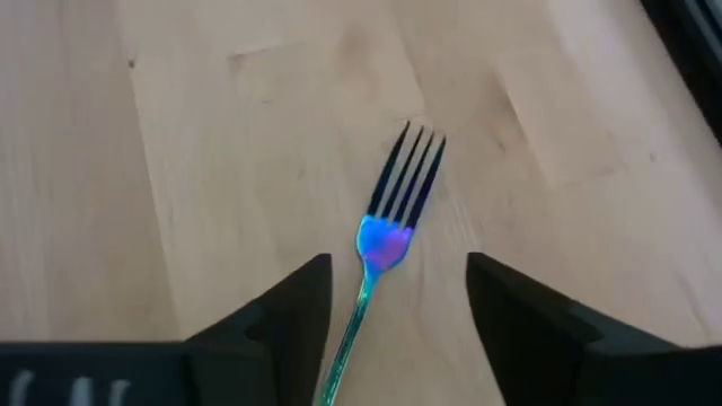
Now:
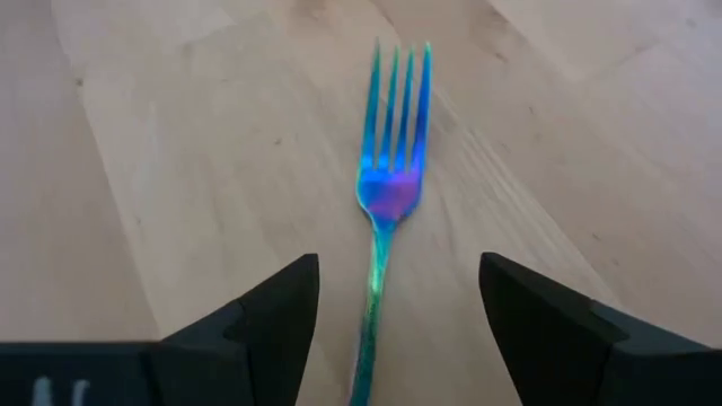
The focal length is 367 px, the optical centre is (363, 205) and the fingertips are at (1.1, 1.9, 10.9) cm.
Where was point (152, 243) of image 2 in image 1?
[181, 242]
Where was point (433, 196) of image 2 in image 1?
[416, 255]
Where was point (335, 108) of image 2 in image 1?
[355, 156]
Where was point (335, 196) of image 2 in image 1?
[339, 236]
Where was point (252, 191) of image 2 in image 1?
[271, 214]
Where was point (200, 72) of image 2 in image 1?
[243, 87]
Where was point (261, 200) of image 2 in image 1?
[277, 224]
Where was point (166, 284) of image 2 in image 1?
[191, 281]
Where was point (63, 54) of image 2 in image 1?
[118, 31]
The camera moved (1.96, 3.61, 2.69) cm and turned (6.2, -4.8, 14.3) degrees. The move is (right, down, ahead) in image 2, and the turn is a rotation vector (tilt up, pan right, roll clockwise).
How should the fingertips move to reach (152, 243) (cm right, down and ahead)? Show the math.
Match in image 1: (181, 242)
Lens distortion: small
Corrected for the turn = (181, 242) rotated by (-6.2, 4.8, -14.3) degrees = (233, 320)
Shift in x = 233 - 152 = 81 px
Pixels from centre = 233 - 363 = -130 px
Depth = (focal length * move right - pixels from centre * move ahead) / shift = (367 * 1.96 - (-130) * 2.69) / 81 = (719.32 - (-349.7)) / 81 = 1069.02 / 81 = 13.2 cm
Right of the camera = (x - centre x) * depth / focal length = (152 - 363) * 13.2 / 367 = -7.6 cm
Down from the camera = (y - centre y) * depth / focal length = (243 - 205) * 13.2 / 367 = 1.4 cm
From the fingertips = (right, down, depth) - fingertips = (-7.6, 1.4, 13.2) - (1.1, 1.9, 10.9) = (-8.7, -0.5, 2.3) cm
Between the fingers? no
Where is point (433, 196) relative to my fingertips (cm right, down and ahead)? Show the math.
Match in image 1: (416, 255)
Lens distortion: small
Corrected for the turn = (416, 255) rotated by (-6.2, 4.8, -14.3) degrees = (465, 278)
Shift in y = 278 - 196 = 82 px
Pixels from centre = 278 - 205 = 73 px
Depth = (focal length * move down - pixels from centre * move ahead) / shift = (367 * 3.61 - 73 * 2.69) / 82 = (1324.87 - 196.37) / 82 = 1128.5 / 82 = 13.8 cm
Right of the camera = (x - centre x) * depth / focal length = (433 - 363) * 13.8 / 367 = 2.6 cm
Down from the camera = (y - centre y) * depth / focal length = (196 - 205) * 13.8 / 367 = -0.3 cm
From the fingertips = (right, down, depth) - fingertips = (2.6, -0.3, 13.8) - (1.1, 1.9, 10.9) = (1.5, -2.2, 2.9) cm
Between the fingers? no
